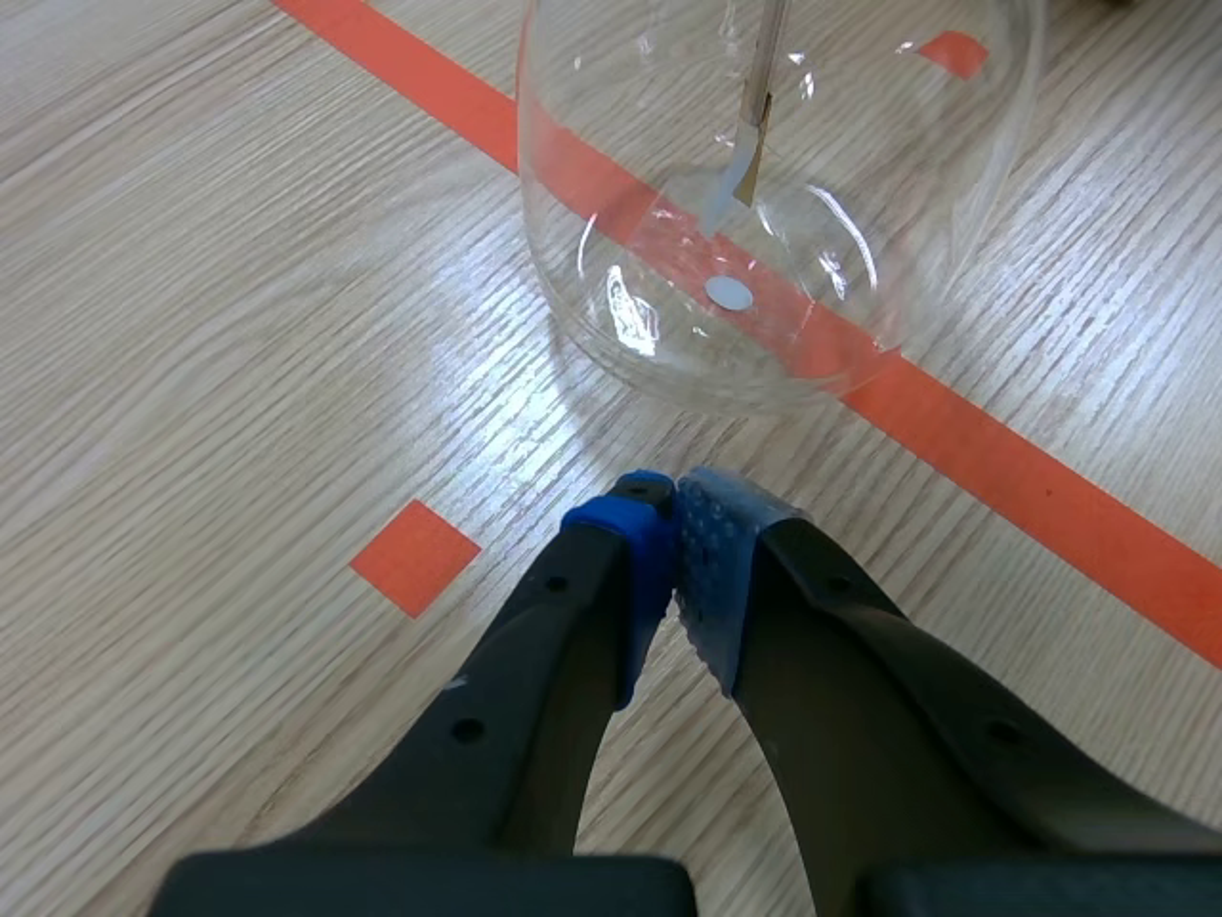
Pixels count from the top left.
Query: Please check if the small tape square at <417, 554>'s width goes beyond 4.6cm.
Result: no
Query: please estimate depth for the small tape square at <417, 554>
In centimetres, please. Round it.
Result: 16cm
